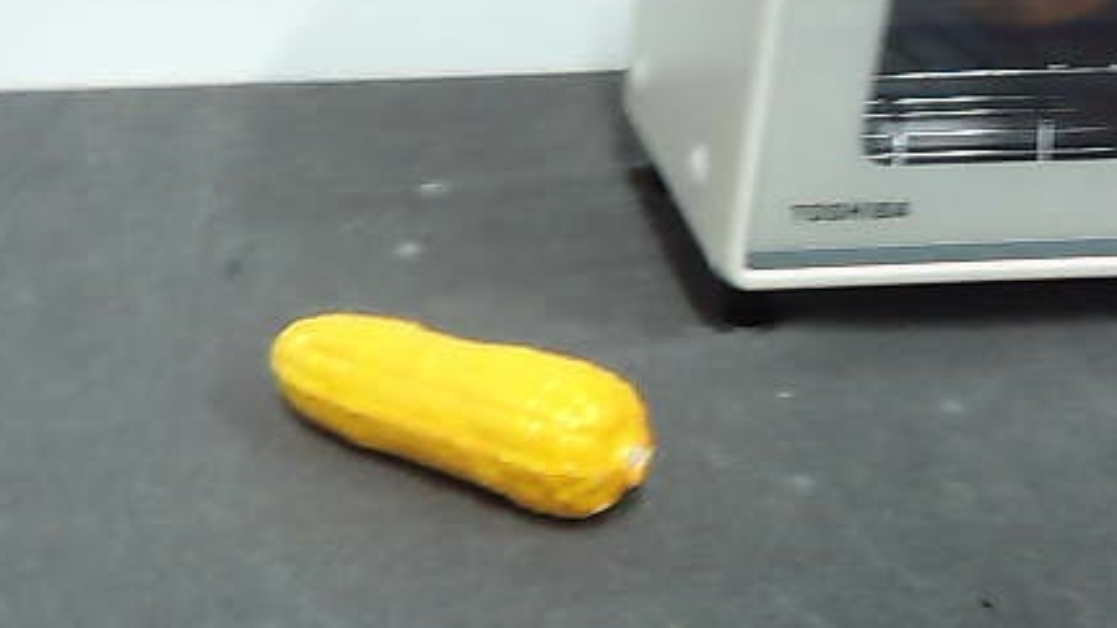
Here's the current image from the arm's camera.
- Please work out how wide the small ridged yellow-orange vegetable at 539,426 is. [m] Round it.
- Approx. 0.04 metres.
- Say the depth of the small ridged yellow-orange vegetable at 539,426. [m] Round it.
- Approx. 0.33 metres.
